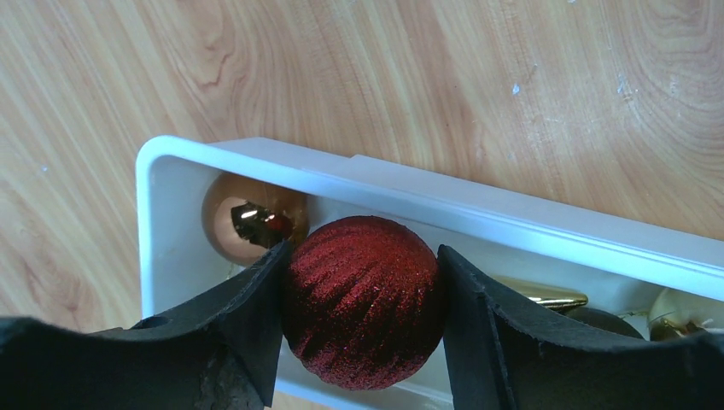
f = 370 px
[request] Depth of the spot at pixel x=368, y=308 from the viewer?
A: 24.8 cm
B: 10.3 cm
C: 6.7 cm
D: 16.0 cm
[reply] B
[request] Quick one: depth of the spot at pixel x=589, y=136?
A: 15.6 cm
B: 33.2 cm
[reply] A
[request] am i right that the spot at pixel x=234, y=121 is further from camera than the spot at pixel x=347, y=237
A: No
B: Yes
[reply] B
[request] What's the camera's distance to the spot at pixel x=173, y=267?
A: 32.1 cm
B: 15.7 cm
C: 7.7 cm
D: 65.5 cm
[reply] B
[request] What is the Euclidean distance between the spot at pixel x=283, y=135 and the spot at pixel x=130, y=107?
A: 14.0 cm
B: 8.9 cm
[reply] B
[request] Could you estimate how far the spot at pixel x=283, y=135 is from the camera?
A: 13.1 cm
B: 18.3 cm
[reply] B
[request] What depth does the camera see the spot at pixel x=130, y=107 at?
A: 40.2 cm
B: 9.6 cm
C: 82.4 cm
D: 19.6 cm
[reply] D
